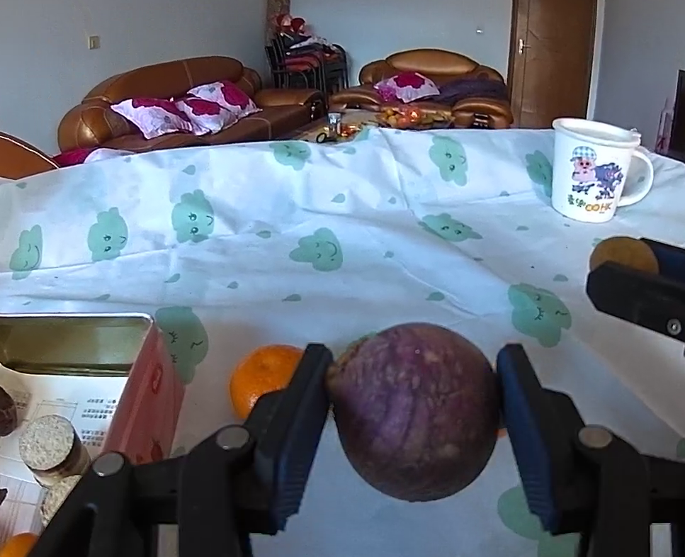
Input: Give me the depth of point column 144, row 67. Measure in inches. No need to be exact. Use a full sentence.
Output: From where the picture was taken, point column 144, row 67 is about 101 in away.
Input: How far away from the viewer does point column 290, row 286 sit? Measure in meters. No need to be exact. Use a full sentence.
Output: The camera sees point column 290, row 286 at a depth of 0.32 m.
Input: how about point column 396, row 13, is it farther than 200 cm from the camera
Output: yes
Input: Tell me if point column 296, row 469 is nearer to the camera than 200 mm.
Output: yes
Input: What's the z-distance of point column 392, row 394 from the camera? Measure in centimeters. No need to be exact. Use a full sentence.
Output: The range from the camera to point column 392, row 394 is 10 cm.
